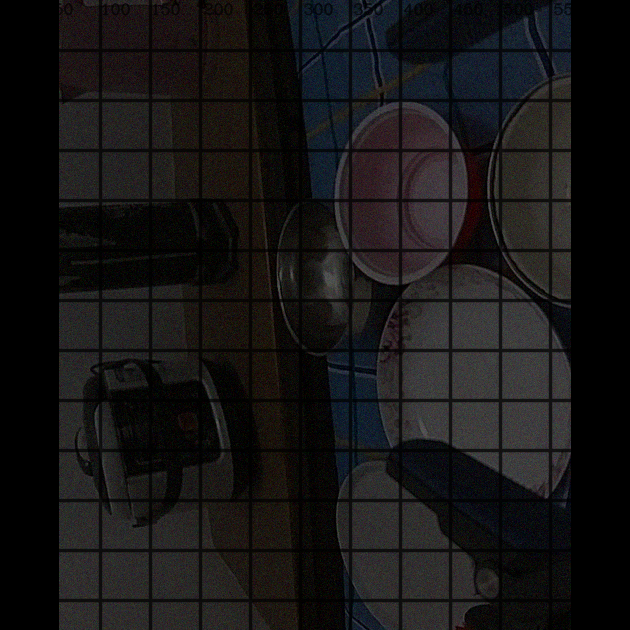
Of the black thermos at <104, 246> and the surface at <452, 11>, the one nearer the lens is the surface at <452, 11>.
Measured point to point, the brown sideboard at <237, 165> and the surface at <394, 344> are 306 millimeters apart.
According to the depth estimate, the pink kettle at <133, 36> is 488 millimeters from the camera.
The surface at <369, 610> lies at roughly 435 millimeters from the camera.
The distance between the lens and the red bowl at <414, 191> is 325 millimeters.
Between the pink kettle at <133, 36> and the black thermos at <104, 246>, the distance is 303 millimeters.
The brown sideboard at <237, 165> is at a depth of 516 millimeters.
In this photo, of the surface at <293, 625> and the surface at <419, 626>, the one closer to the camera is the surface at <419, 626>.
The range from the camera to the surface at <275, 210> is 470 millimeters.
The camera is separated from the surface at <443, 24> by 81 millimeters.
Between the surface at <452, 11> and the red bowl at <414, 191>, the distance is 256 millimeters.
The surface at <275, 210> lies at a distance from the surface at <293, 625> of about 550 millimeters.
